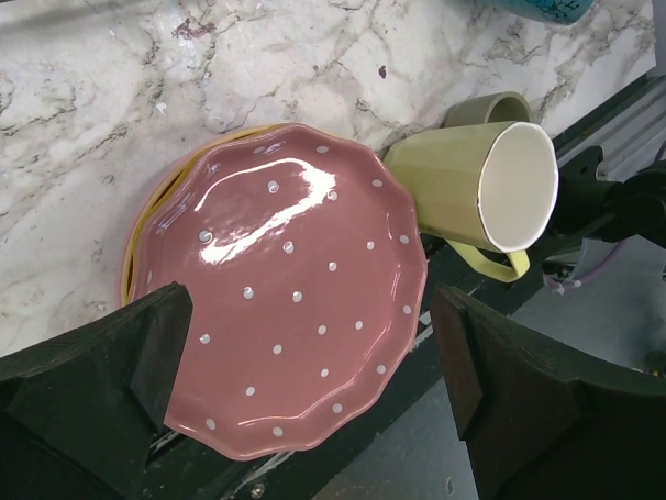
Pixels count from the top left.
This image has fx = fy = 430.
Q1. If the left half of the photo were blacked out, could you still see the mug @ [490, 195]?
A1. yes

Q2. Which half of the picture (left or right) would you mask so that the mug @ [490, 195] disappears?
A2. right

